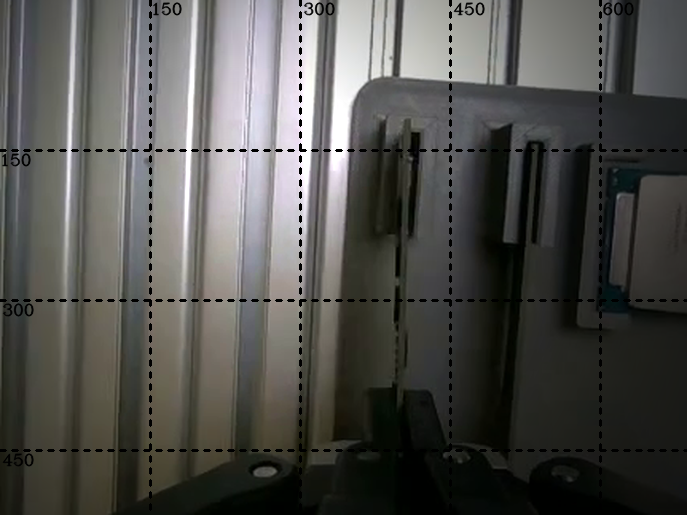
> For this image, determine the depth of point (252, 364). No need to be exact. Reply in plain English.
Maybe 0.21 m.
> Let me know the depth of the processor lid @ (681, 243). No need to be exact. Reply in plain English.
That's 0.19 m.
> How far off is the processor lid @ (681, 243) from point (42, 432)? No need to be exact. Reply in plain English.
It's about 0.22 m.
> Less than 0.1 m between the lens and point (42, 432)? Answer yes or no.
No
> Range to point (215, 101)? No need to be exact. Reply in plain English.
Roughly 0.21 m from the viewpoint.
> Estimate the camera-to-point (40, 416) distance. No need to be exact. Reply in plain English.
0.21 m.
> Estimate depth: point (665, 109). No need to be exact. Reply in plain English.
0.20 m or so.
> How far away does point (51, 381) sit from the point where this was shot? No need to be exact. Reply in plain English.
Somewhere near 0.21 m.
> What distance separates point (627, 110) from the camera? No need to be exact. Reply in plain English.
0.20 m.
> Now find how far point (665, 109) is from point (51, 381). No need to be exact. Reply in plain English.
~0.22 m
